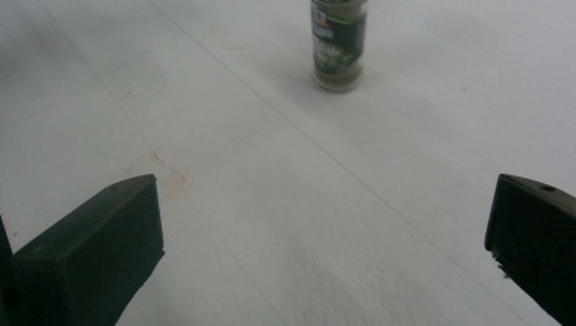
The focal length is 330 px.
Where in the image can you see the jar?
(337, 38)

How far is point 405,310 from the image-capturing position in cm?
17.1

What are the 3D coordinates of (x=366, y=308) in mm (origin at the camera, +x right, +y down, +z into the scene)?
(42, 78, 173)

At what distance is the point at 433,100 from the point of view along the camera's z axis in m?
0.246

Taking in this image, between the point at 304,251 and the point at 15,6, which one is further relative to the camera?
the point at 15,6

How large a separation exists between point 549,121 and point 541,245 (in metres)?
0.202

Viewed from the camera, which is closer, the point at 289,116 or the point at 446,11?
the point at 289,116

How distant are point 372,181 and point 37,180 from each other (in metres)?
0.244

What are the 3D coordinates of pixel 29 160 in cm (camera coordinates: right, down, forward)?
(-20.0, -0.2, 25.6)

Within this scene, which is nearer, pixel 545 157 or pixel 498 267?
pixel 498 267

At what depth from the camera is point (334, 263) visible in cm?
18.8

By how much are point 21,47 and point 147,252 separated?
0.377 meters

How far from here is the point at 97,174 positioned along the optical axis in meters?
0.242

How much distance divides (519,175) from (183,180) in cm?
22.2

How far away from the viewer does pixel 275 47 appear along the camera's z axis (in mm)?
298

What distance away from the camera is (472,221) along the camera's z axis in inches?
7.58

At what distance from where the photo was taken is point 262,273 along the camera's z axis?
0.189 m

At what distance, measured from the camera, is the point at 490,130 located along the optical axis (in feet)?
0.740
